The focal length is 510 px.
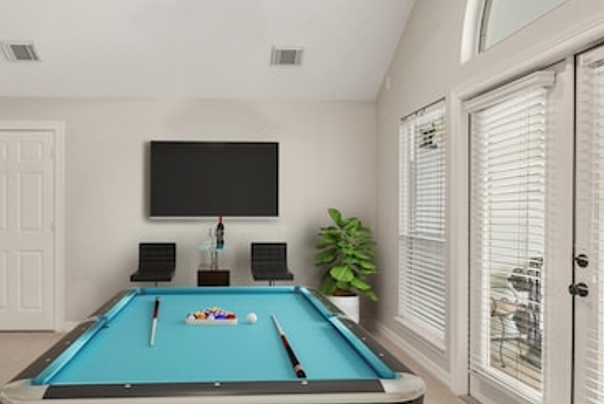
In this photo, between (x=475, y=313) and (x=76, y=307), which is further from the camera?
(x=76, y=307)

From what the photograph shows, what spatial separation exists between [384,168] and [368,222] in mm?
655

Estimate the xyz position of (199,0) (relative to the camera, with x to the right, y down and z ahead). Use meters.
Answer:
(-0.89, -1.72, 4.31)

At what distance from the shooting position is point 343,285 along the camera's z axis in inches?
195

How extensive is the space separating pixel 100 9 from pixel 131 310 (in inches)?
116

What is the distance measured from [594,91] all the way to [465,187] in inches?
46.5

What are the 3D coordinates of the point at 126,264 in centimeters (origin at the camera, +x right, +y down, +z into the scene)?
(-185, 65, 510)

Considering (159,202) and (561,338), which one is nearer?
(561,338)

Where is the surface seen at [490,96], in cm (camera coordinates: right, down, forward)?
(111, -62, 321)

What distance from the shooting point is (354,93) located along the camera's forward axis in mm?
5441

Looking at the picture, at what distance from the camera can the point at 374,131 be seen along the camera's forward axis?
5.59 metres

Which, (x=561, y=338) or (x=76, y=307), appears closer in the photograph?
(x=561, y=338)

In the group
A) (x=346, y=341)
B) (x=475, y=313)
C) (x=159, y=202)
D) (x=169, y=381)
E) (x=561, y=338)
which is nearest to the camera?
(x=169, y=381)

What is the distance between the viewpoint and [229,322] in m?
2.32

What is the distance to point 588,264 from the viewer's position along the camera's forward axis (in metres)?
2.51

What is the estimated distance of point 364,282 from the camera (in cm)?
510

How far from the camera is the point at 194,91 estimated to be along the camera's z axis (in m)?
5.16

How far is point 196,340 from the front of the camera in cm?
200

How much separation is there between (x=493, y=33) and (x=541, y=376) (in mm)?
2098

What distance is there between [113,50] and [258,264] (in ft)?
8.17

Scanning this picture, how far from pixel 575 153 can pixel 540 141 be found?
253 mm

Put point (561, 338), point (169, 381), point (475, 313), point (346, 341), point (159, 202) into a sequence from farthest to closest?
1. point (159, 202)
2. point (475, 313)
3. point (561, 338)
4. point (346, 341)
5. point (169, 381)

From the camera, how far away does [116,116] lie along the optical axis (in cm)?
510
